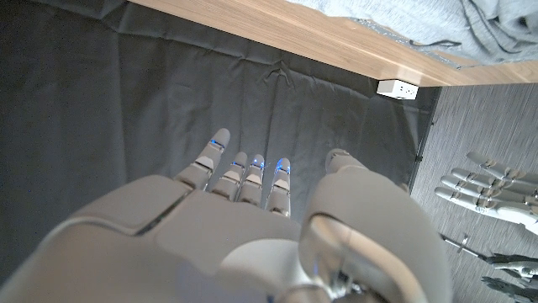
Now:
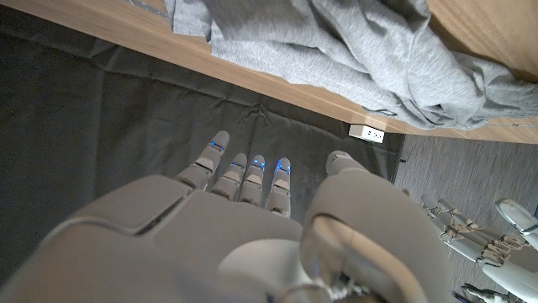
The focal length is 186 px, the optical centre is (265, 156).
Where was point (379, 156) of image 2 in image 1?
[409, 116]
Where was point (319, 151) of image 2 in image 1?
[345, 113]
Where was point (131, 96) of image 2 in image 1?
[148, 60]
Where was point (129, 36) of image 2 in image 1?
out of view
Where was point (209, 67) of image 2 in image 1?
[227, 18]
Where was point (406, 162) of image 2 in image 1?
[434, 124]
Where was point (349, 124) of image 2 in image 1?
[377, 81]
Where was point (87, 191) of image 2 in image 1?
[117, 161]
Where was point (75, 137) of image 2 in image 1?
[99, 107]
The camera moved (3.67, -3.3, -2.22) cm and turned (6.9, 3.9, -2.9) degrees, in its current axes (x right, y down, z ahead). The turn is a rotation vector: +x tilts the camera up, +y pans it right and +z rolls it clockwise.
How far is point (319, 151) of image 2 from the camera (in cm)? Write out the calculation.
In image 1: (345, 113)
Lens distortion: small
Corrected for the turn = (345, 113) rotated by (-6.9, -3.9, 2.9) degrees = (330, 140)
Shift in x = 330 - 319 = 11 px
Pixels from centre = 330 - 265 = 65 px
Depth = (focal length * move right - pixels from centre * move ahead) / shift = (186 * 3.67 - 65 * (-2.22)) / 11 = (682.62 - (-144.3)) / 11 = 826.92 / 11 = 75.2 cm
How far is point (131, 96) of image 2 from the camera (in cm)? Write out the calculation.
In image 1: (148, 60)
Lens distortion: small, but non-square pixels can throw off triangulation
Depth by eye ≈ 46.2 cm
